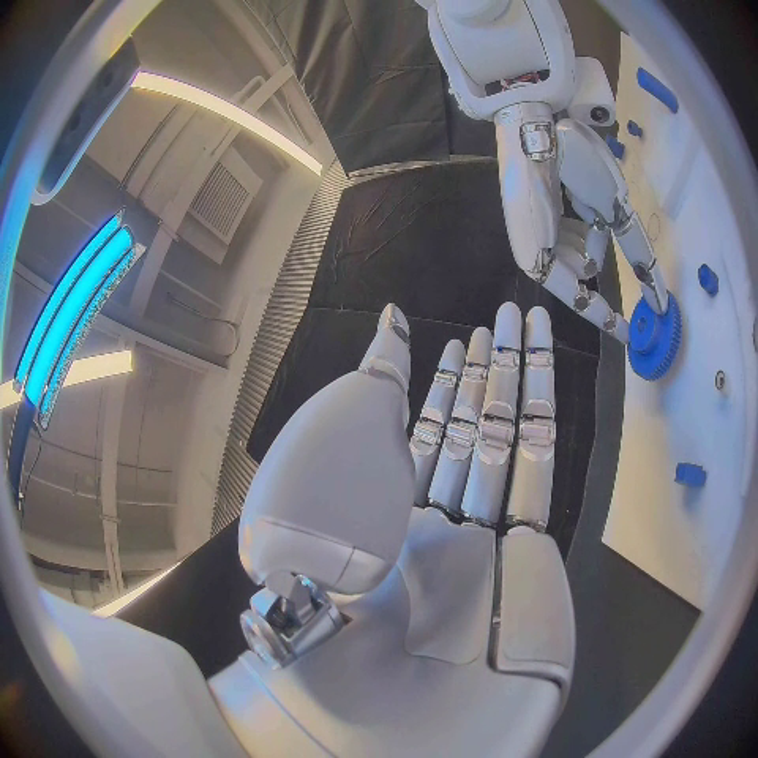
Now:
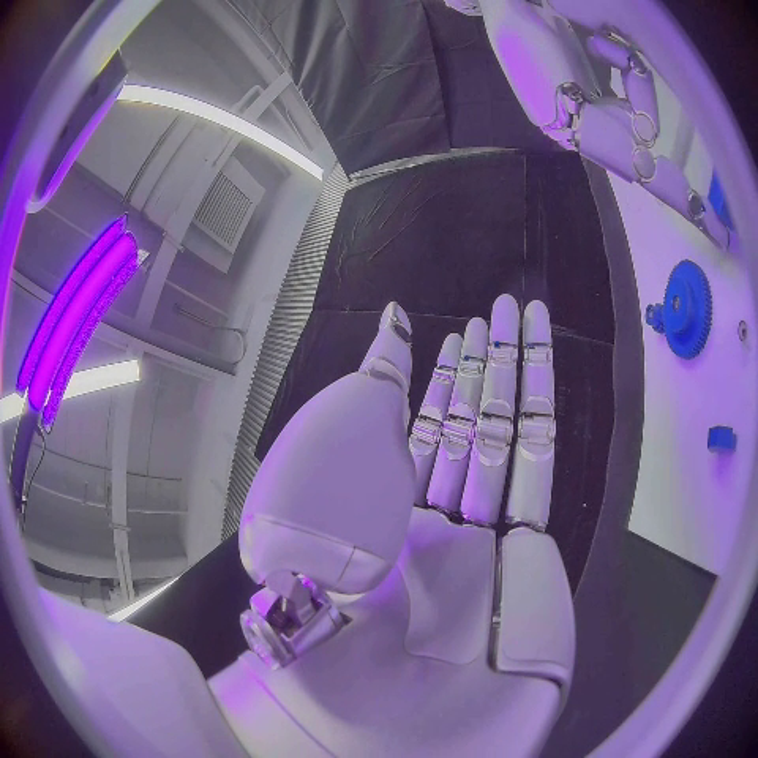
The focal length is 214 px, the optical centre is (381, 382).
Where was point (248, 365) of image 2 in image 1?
[241, 359]
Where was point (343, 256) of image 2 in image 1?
[339, 254]
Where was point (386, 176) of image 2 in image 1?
[384, 176]
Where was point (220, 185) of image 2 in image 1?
[217, 175]
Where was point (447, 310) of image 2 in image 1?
[445, 315]
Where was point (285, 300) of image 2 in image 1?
[279, 295]
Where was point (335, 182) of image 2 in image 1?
[333, 179]
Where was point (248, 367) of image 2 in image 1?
[241, 360]
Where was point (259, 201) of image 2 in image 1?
[256, 192]
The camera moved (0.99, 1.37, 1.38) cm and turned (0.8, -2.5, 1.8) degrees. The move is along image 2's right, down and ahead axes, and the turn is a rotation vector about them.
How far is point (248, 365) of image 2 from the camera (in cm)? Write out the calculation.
Same point in image 1: (241, 359)
Lens distortion: too large to triangulate
Depth ≈ 144.7 cm
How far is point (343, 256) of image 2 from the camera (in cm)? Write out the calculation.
Same point in image 1: (339, 254)
Lens distortion: too large to triangulate
Depth ≈ 109.5 cm
